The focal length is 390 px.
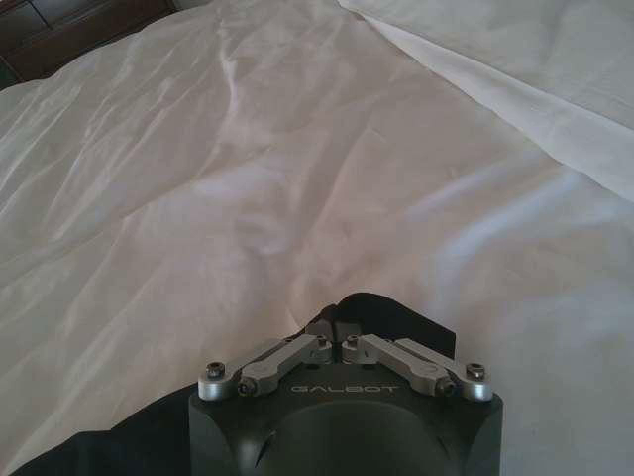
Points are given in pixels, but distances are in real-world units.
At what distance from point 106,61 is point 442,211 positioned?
3.827 feet

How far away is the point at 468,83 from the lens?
0.349 m

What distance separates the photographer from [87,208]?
1.575 feet

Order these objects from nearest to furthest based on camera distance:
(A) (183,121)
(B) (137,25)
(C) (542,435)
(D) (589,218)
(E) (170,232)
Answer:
(C) (542,435) → (D) (589,218) → (E) (170,232) → (A) (183,121) → (B) (137,25)

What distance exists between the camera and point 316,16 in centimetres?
66.1

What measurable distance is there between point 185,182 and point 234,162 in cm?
6.2

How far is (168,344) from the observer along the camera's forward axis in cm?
29.3

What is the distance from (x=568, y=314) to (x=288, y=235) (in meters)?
0.201

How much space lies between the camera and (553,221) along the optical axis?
0.240 meters

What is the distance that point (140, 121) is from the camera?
0.615 metres

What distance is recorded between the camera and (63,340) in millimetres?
334

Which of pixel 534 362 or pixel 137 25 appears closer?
pixel 534 362

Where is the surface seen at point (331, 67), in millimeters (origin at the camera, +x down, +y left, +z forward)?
(-225, -24, 502)

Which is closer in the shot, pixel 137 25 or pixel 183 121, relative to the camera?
pixel 183 121

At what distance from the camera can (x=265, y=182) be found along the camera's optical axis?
0.374m

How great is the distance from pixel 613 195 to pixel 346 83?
12.25 inches

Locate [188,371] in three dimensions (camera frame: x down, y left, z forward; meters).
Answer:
(0.092, 0.087, 0.272)

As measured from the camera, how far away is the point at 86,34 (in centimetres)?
241.5

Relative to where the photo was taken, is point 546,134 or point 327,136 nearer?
point 546,134

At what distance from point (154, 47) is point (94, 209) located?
0.742 m

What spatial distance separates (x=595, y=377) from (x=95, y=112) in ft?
2.843

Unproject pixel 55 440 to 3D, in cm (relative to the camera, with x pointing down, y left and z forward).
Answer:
(14.0, 18.0, 27.0)

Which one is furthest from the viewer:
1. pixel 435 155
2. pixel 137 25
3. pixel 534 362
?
pixel 137 25
